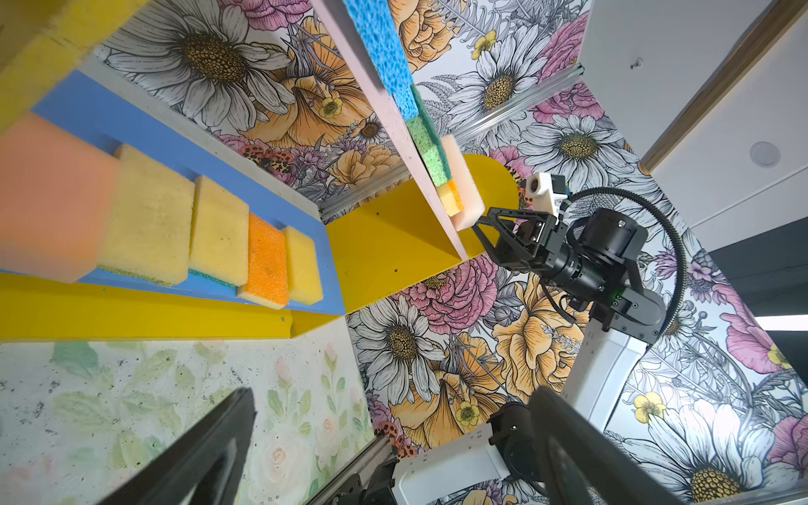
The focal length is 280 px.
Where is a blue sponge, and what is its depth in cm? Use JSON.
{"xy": [394, 67], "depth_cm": 14.6}
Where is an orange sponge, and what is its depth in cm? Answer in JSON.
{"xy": [265, 290], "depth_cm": 36.6}
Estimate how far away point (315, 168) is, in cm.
89.4
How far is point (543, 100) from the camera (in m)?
0.907
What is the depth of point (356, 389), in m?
0.782
